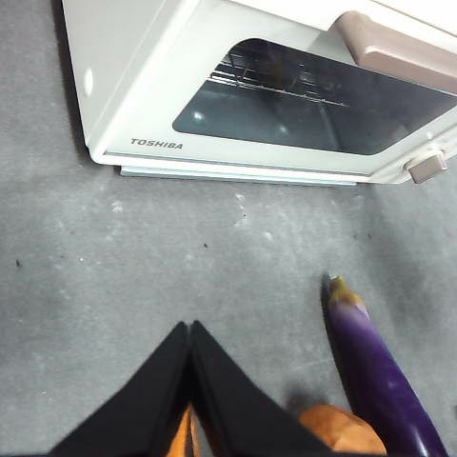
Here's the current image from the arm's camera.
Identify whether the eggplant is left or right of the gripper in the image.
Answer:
right
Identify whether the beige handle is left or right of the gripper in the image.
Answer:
right
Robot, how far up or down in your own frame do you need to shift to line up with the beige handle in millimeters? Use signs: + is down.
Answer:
-79
